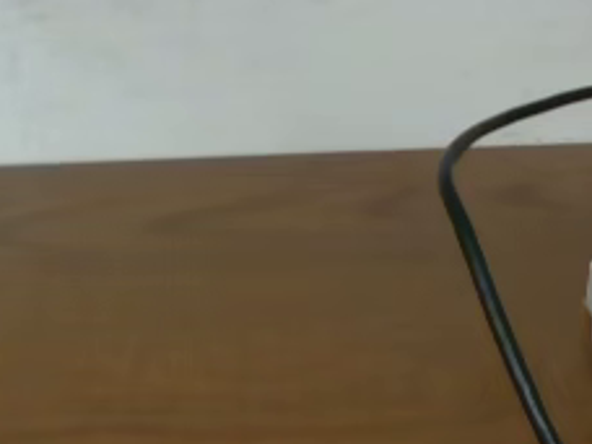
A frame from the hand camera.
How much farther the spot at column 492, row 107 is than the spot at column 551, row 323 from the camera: 19.1 centimeters.
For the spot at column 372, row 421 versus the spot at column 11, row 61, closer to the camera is the spot at column 372, row 421.
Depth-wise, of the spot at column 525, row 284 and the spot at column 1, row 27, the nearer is the spot at column 525, row 284.
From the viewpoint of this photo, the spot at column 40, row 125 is 63.7 centimeters away.
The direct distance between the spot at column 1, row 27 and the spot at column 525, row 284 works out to 39.6 centimeters.
